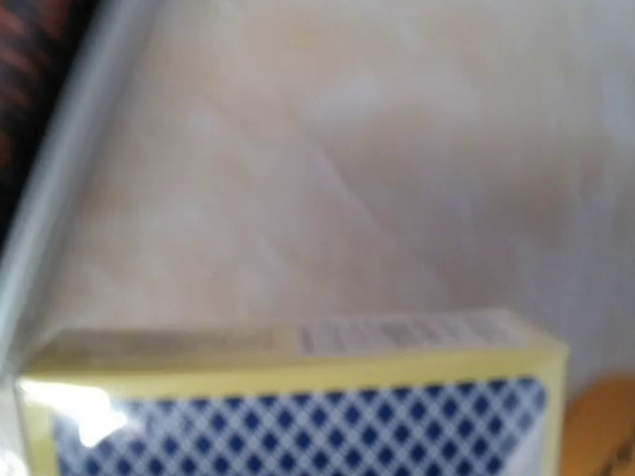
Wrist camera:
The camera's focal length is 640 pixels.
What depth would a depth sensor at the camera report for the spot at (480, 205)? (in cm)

About 18.2 centimetres.

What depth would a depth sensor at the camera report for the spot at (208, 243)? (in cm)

About 17.2 centimetres.

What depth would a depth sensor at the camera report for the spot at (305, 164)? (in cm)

About 17.6 centimetres.

